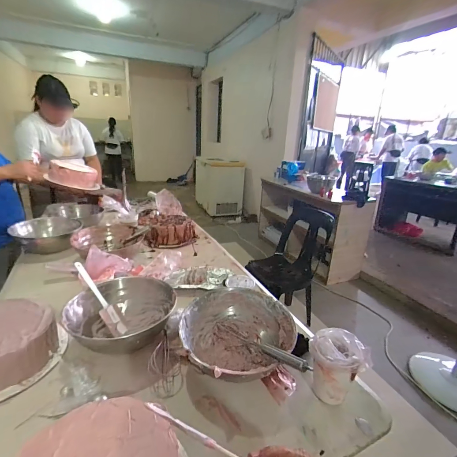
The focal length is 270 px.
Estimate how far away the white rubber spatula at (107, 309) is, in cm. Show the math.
Opposite edges: (77, 261), (122, 335)
Real size ≈ 21.7 cm
Size in the image = √((122 - 77)² + (335 - 261)²) = 87 px
Distance = focal length × real size / size in the image = 270 × 21.7 / 87 = 67.3 cm
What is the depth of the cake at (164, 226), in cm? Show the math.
Opposite edges: (138, 224), (194, 224)
Real size ≈ 25.1 cm
Size in the image = 194 - 138 = 56 px
Distance = focal length × real size / size in the image = 270 × 25.1 / 56 = 121.0 cm
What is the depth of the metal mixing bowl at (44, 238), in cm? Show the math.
Opposite edges: (7, 230), (81, 227)
Real size ≈ 29.2 cm
Size in the image = √((81 - 7)² + (230 - 227)²) = 74 px
Distance = focal length × real size / size in the image = 270 × 29.2 / 74 = 106.5 cm
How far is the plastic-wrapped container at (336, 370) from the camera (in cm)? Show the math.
Opposite edges: (337, 327), (337, 405)
Real size ≈ 14.7 cm
Size in the image = 405 - 327 = 78 px
Distance = focal length × real size / size in the image = 270 × 14.7 / 78 = 50.9 cm
